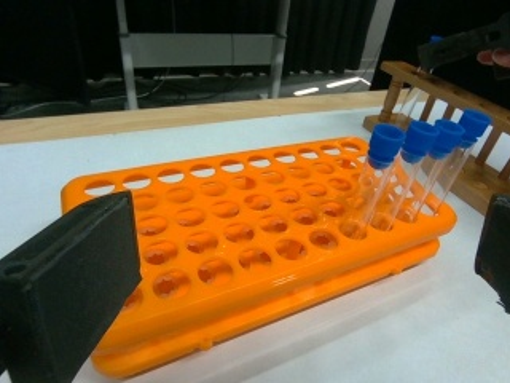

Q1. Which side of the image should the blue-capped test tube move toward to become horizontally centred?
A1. left

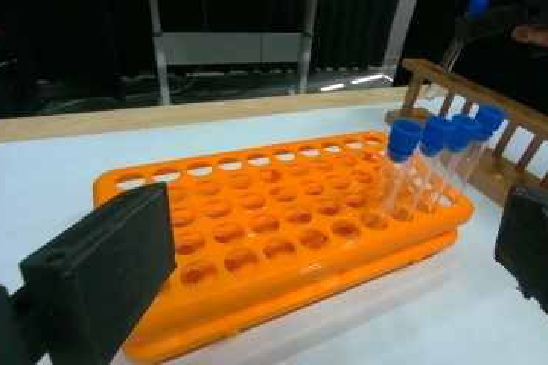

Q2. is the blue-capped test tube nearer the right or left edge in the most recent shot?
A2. right

